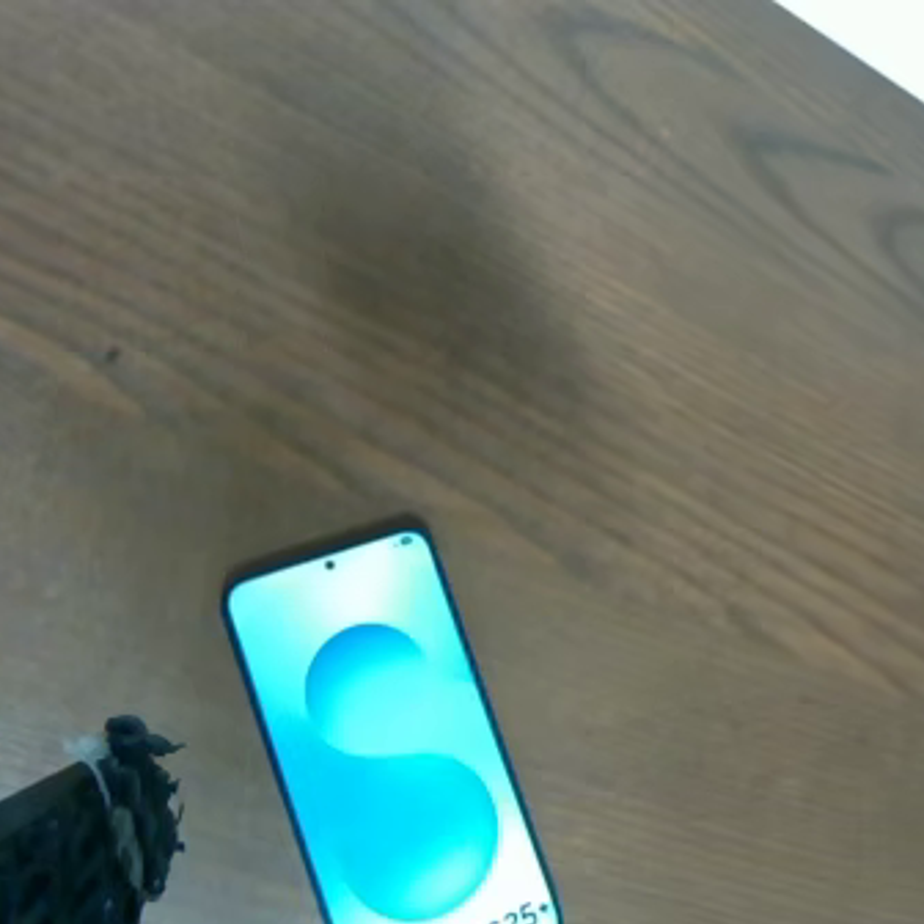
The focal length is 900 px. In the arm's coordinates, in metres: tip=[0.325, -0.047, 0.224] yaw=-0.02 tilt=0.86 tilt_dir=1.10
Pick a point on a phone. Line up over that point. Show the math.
Phone: pixel (369, 699)
Where the gripper would land: (275, 776)
Error right in the image ≈ 0.028 m
Error up in the image ≈ 0.025 m
Image right, in the arm's axes = (cos(yaw), sin(yaw)) = (cos(-0.02), sin(-0.02)) = (1.000, -0.020)
Image up, in the arm's axes = (-sin(yaw), cos(yaw)) = (0.020, 1.000)
Move = error right * image right + error up * image up = 0.028 * (1.000, -0.020) + 0.025 * (0.020, 1.000) = (0.029, 0.024) m
Goal = tip + move = (0.325, -0.047) + (0.029, 0.024) = (0.354, -0.023) m
Length of the move = sqrt(0.029^2 + 0.024^2) = 0.038 m
Already lined up (within 0.02 m)? 0.038 >= 0.02, so no
